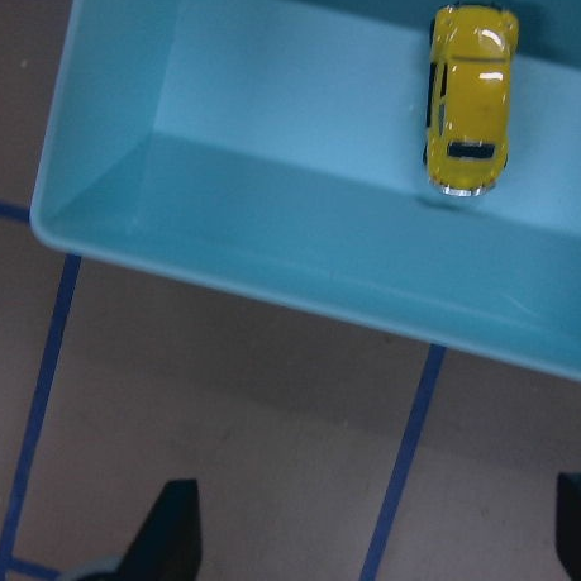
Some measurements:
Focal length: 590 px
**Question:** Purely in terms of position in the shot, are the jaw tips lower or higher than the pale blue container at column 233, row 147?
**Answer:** In the shot, the jaw tips appear lower than the pale blue container at column 233, row 147.

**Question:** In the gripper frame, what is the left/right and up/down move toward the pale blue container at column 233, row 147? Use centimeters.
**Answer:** It's 7.3 cm left and 12.0 cm up in the gripper's frame.

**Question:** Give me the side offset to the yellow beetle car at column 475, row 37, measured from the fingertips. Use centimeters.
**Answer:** 6.7 cm right or so.

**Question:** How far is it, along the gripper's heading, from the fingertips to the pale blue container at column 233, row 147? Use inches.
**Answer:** 8.5 in in the pointing direction.

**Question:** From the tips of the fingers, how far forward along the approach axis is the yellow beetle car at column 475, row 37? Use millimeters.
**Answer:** About 179 mm along the axis.

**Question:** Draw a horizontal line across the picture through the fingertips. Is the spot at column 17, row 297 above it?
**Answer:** Yes.

